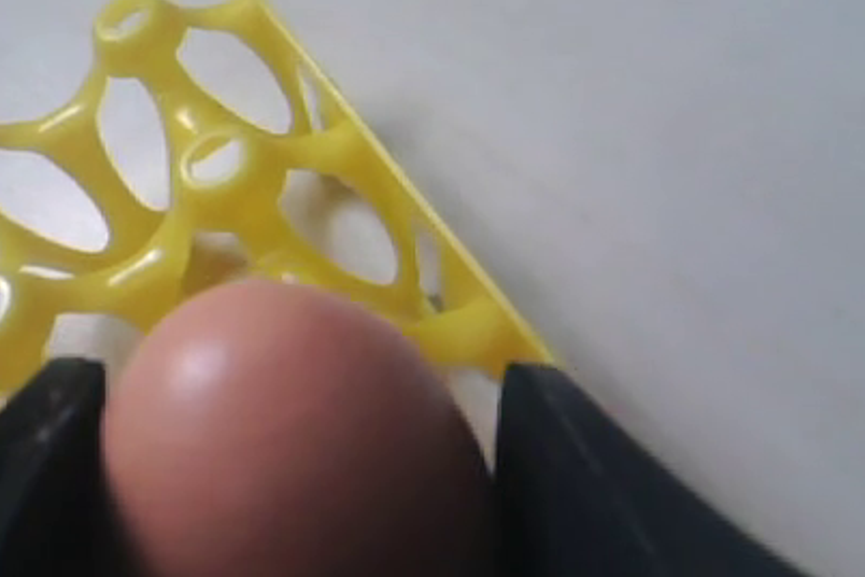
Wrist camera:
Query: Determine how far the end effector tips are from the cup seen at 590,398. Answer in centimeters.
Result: No cup in view
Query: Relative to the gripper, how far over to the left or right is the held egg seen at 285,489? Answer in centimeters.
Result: 0.2 to the left
